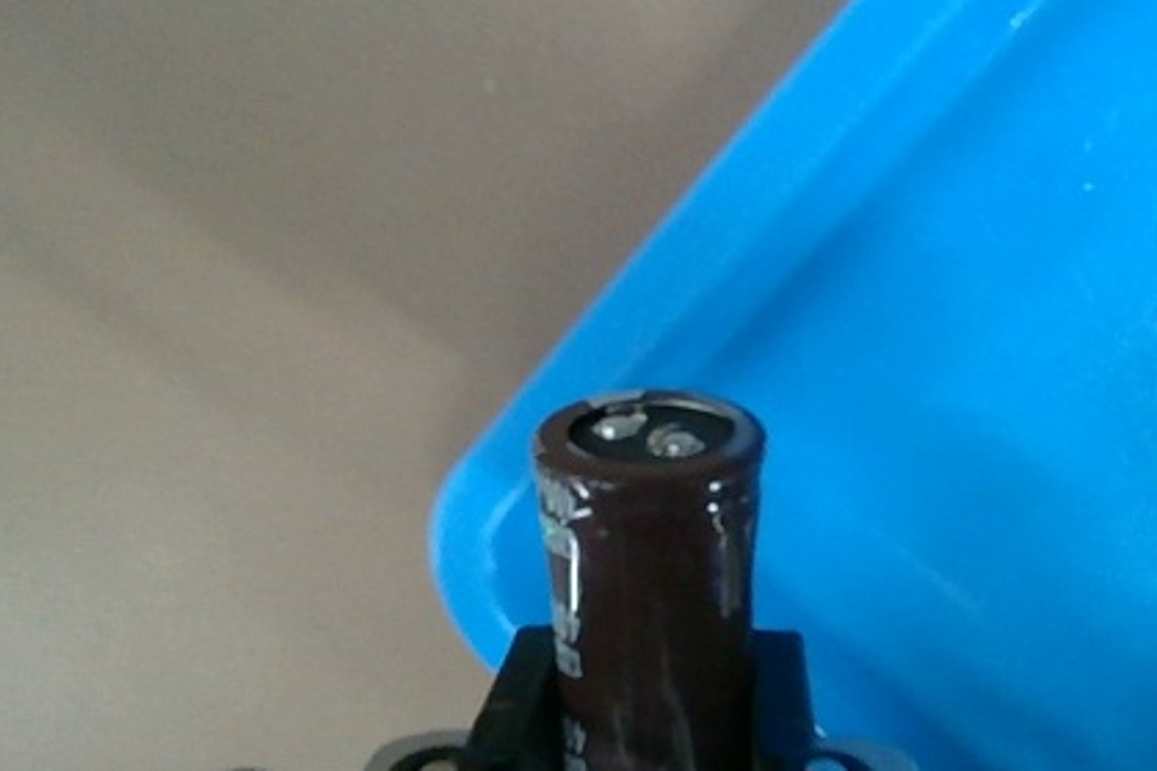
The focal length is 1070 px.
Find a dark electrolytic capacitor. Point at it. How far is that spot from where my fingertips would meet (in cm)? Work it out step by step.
Where the fingertips would meet: pixel (656, 729), depth ≈ 16.4 cm
Dark electrolytic capacitor: pixel (644, 471), depth ≈ 12.7 cm
Forward = object depth - fingertip depth = 12.7 - 16.4 = -3.7 cm
Right of the fingertips ≈ 0.1 cm
Down from the fingertips ≈ -4.5 cm
Distance = √(forward² + right² + down²) = √((-3.7)² + 0.1² + (-4.5)²) = 5.8 cm
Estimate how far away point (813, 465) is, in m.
0.225
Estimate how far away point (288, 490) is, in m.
0.271
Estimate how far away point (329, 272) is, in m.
0.244
